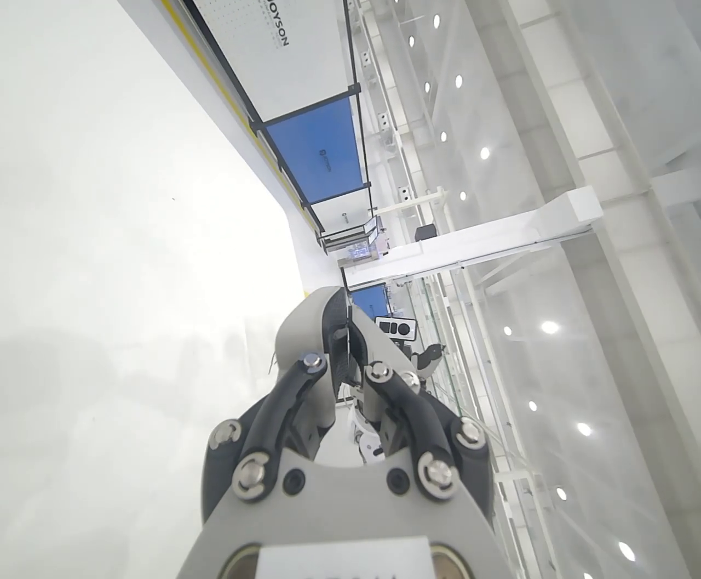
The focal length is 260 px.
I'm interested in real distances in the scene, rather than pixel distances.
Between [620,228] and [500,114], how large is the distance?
1.92 metres

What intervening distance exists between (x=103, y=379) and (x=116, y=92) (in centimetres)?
26.9

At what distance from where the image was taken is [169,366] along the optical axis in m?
0.23

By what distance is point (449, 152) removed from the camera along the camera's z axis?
4014 millimetres

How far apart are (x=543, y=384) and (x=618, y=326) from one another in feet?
4.29

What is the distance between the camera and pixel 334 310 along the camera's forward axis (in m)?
0.12

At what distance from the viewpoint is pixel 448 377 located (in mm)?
4796

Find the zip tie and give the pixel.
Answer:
[346,334]

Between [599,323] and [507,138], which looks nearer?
[599,323]

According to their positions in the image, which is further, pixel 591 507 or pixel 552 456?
pixel 552 456

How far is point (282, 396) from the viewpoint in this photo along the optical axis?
0.08 metres

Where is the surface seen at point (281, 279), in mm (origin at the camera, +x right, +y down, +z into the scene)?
(-146, -58, 583)

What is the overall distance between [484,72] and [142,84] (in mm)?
4250

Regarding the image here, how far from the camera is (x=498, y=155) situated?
310.4cm

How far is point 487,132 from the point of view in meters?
3.19

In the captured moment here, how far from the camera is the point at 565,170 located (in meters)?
2.38

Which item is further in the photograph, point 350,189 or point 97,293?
point 350,189

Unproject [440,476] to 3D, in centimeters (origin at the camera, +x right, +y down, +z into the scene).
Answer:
(2.2, 4.0, 5.8)
